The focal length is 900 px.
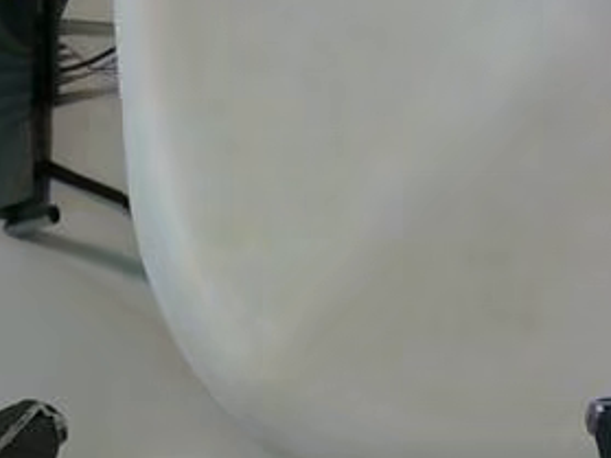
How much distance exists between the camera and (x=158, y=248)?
1.214ft

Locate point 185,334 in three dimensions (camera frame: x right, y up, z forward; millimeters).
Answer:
(-50, -44, 366)

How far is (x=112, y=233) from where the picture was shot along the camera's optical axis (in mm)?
877

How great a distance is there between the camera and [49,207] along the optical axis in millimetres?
864

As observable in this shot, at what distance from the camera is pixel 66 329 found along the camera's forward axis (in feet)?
2.786

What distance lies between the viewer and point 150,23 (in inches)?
15.31

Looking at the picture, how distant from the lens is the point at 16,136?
876 mm

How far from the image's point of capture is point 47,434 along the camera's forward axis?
0.346 feet

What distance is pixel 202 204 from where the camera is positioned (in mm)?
372

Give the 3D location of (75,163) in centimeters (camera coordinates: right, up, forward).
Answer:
(-23.1, 6.4, 90.5)

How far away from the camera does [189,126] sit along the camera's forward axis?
1.245ft
